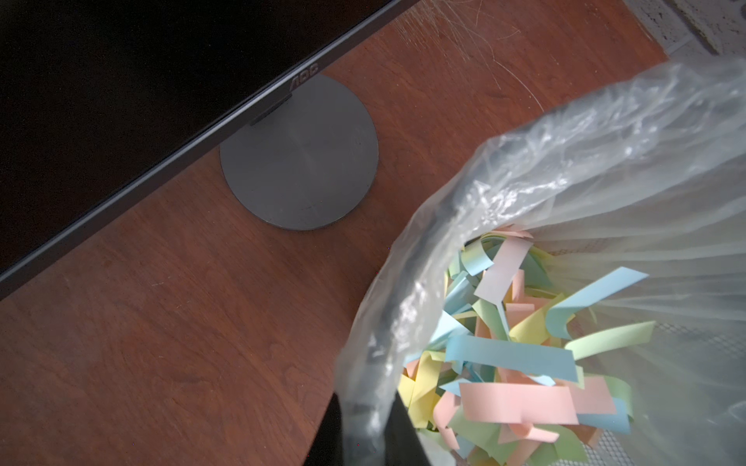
Seen from the gripper's frame, the fingertips reach the monitor by moving 10.9 cm to the left, 9.3 cm up and 7.5 cm forward.
Seen from the gripper's frame, the fingertips reach the pink sticky note at x=509, y=403 by moving 8.2 cm to the right, 6.4 cm down and 3.3 cm forward.
The horizontal offset in the image from the tool tip to the yellow sticky note at x=529, y=331 is 11.4 cm to the right.
Along where the gripper points, the separation between its tips and the yellow sticky note at x=529, y=331 is 7.5 cm.
